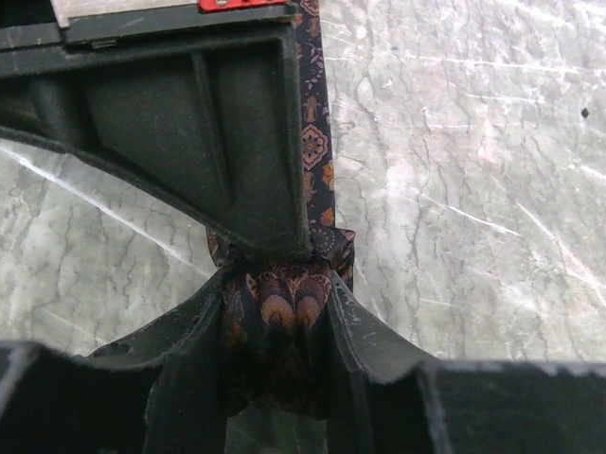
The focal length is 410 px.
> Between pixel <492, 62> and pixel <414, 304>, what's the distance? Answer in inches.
5.4
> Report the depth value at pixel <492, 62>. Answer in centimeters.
21.0
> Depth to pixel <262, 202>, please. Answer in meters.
0.114
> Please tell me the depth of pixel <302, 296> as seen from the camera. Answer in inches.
4.5
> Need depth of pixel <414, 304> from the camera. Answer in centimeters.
15.6
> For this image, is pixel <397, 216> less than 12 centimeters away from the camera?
nope
